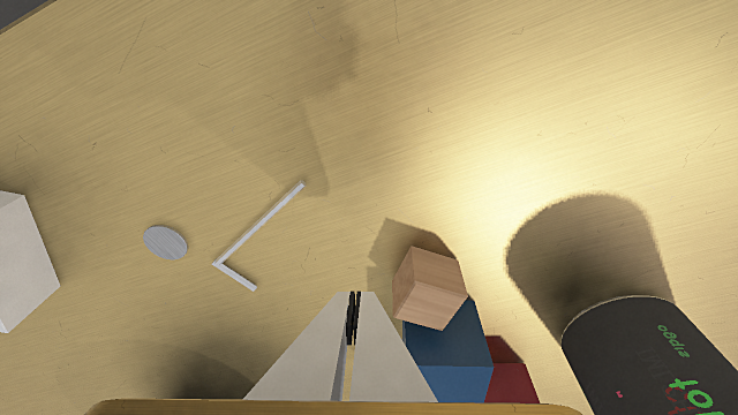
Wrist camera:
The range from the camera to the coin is 19.9 centimeters.
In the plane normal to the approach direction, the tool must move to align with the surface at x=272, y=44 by 3.5 centimeters to the left and 11.0 centimeters up.
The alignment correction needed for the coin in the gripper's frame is 11.6 centimeters to the left and 0.6 centimeters up.
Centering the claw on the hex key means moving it 6.2 centimeters to the left and 1.5 centimeters up.
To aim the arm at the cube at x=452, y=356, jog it 5.2 centimeters to the right and 4.7 centimeters down.
